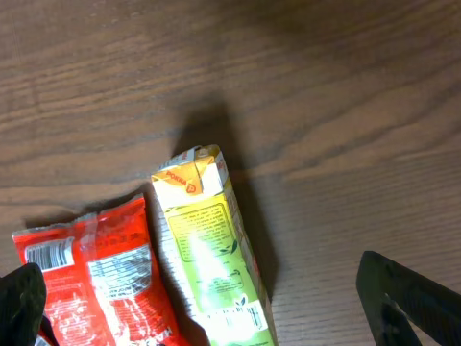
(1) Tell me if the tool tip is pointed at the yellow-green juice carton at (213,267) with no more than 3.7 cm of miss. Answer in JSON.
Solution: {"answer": false}
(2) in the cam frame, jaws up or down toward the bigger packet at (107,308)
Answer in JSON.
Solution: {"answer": "down"}
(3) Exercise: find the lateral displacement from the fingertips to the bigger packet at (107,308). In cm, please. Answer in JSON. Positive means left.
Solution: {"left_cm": 6.0}
